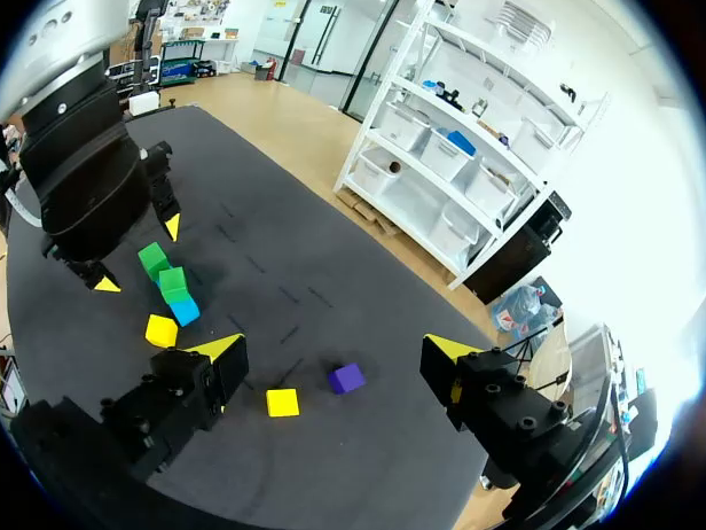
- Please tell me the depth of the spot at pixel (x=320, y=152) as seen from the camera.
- 208 centimetres.
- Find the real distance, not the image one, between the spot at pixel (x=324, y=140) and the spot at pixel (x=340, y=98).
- 144 centimetres.
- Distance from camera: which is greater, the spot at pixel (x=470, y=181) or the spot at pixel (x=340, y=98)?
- The spot at pixel (x=340, y=98).
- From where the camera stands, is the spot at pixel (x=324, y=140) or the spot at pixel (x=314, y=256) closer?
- The spot at pixel (x=314, y=256).
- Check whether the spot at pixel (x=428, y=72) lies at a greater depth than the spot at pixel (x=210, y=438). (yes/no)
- Yes.
